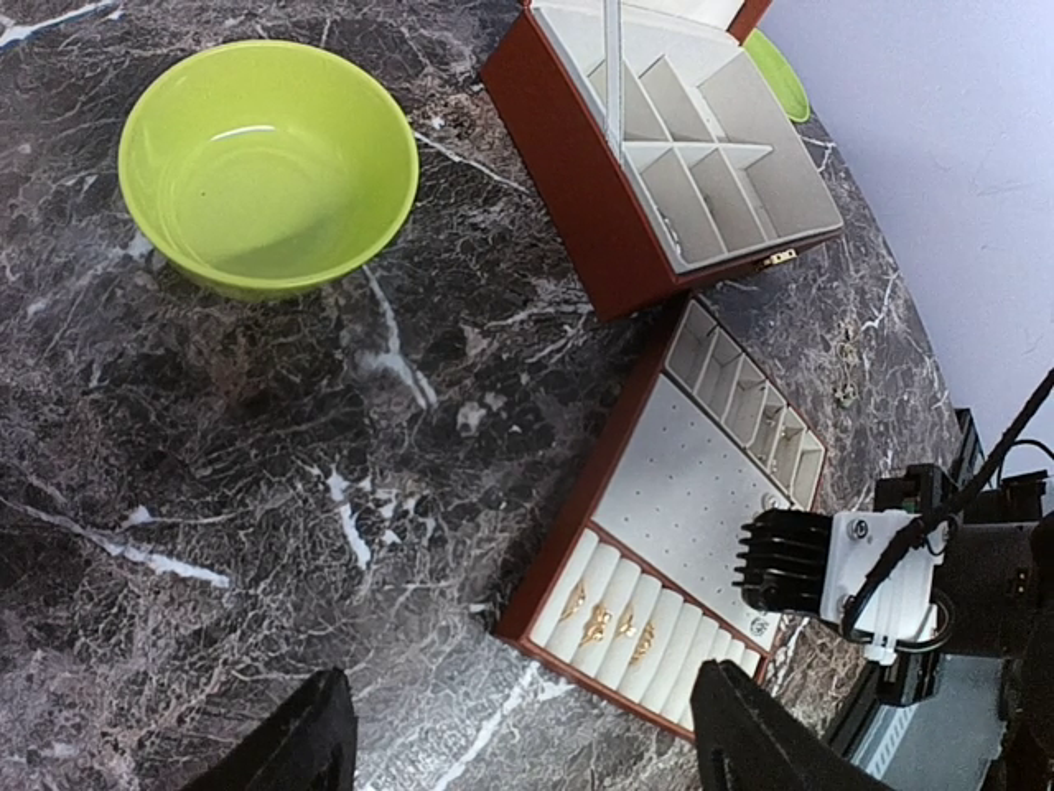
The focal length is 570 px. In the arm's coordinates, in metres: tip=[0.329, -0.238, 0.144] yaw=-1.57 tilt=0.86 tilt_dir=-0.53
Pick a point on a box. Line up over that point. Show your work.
Box: at (694, 188)
Going straight down, the gripper lands at: (354, 624)
Offset right in the picture ≈ 0.172 m
Offset up in the picture ≈ 0.233 m
Picture right, in the arm's axes = (cos(yaw), sin(yaw)) = (cos(-1.57), sin(-1.57)) = (0.001, -1.000)
Picture up, in the arm's axes = (-sin(yaw), cos(yaw)) = (1.000, 0.001)
Move = offset right × picture right + offset up × picture up = 0.172 × (0.001, -1.000) + 0.233 × (1.000, 0.001) = (0.233, -0.172) m
Target = tip + move = (0.329, -0.238) + (0.233, -0.172) = (0.562, -0.410) m
Distance to move = √(0.233² + (-0.172)²) = 0.290 m
Already lined up (within 0.02 m)? 0.290 ≥ 0.02, so no
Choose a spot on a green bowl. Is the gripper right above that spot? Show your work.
Green bowl: at (269, 155)
Going straight down, the gripper lands at: (354, 624)
Offset right in the picture ≈ -0.058 m
Offset up in the picture ≈ 0.188 m
Picture right, in the arm's axes = (cos(yaw), sin(yaw)) = (cos(-1.57), sin(-1.57)) = (0.001, -1.000)
Picture up, in the arm's axes = (-sin(yaw), cos(yaw)) = (1.000, 0.001)
Move = offset right × picture right + offset up × picture up = -0.058 × (0.001, -1.000) + 0.188 × (1.000, 0.001) = (0.188, 0.058) m
Target = tip + move = (0.329, -0.238) + (0.188, 0.058) = (0.517, -0.180) m
Distance to move = √(0.188² + 0.058²) = 0.197 m
Lined up (within 0.02 m)? 0.197 ≥ 0.02, so no
